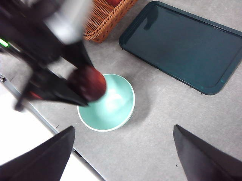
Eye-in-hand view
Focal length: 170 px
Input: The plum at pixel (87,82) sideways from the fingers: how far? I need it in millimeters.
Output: left by 49 mm
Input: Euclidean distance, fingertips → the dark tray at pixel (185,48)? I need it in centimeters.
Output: 32.7 cm
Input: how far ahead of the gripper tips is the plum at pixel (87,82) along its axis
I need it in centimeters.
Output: 10.9 cm
